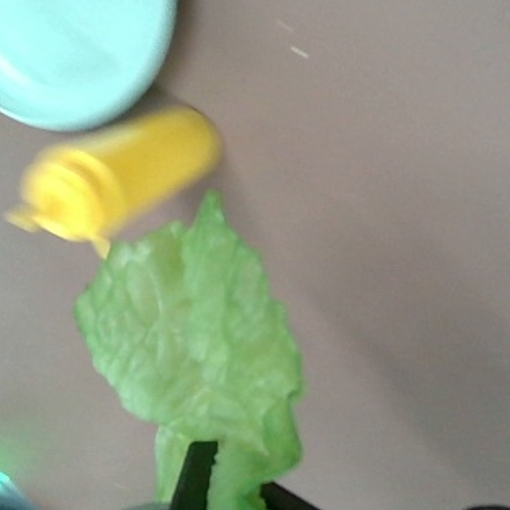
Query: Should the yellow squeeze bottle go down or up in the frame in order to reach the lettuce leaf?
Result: down
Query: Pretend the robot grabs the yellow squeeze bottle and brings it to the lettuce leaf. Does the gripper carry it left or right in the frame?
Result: right
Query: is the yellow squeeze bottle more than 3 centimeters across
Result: yep
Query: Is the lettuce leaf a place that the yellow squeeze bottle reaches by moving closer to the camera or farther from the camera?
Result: closer
